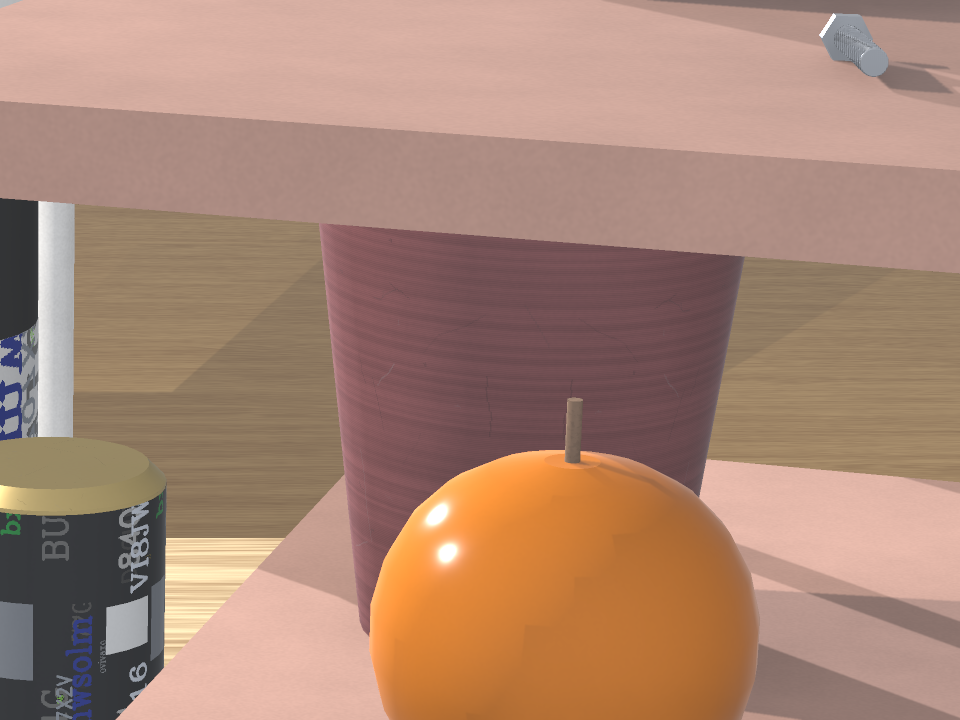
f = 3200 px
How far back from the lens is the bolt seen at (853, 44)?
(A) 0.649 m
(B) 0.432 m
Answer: B
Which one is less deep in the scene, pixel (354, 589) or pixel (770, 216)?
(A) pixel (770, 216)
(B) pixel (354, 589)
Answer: A
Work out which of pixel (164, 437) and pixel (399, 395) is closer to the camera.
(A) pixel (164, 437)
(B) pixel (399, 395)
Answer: B
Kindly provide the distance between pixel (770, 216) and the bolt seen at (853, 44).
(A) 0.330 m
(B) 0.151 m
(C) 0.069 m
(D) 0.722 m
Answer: C
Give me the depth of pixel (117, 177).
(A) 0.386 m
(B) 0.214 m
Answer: A
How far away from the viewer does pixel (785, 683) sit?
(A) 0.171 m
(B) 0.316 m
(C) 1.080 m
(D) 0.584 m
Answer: D
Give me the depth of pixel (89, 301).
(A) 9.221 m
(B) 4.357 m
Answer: B
